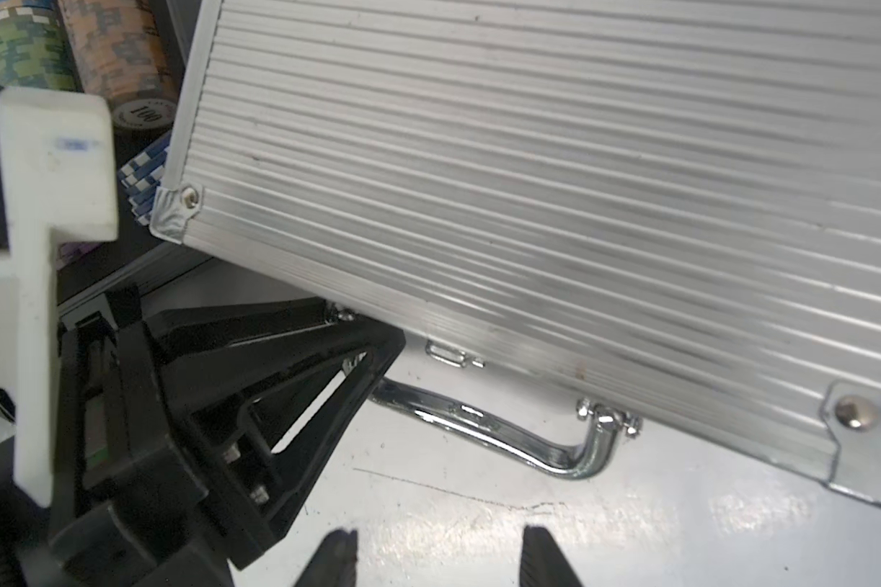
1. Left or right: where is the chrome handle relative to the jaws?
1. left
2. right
2. right
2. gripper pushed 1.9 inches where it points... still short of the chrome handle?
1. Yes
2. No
1. Yes
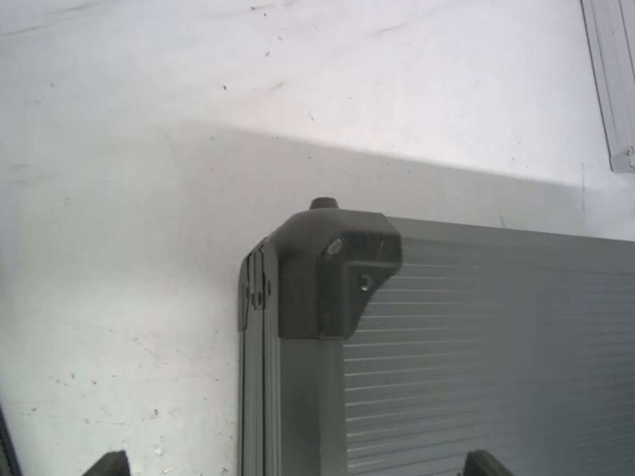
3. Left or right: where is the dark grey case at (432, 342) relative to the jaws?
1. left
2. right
2. right
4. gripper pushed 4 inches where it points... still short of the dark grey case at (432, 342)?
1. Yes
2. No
2. No
